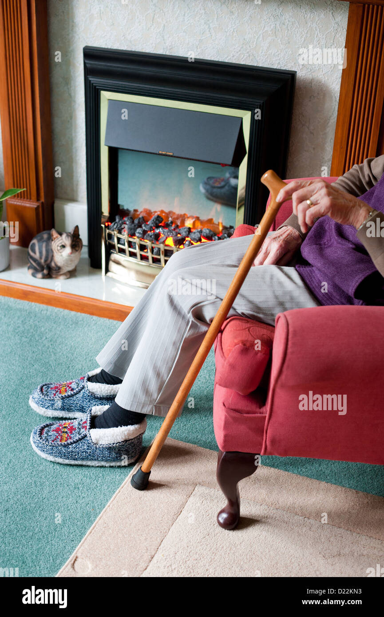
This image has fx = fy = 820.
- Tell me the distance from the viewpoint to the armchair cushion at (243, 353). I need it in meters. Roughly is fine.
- 1.7 metres
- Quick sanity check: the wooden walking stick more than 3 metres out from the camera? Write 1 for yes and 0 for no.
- 0
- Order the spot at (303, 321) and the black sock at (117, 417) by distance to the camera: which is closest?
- the spot at (303, 321)
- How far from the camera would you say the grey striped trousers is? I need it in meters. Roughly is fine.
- 1.8 metres
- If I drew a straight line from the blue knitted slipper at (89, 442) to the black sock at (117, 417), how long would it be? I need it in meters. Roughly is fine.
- 0.1 metres
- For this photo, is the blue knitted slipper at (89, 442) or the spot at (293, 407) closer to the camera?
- the spot at (293, 407)
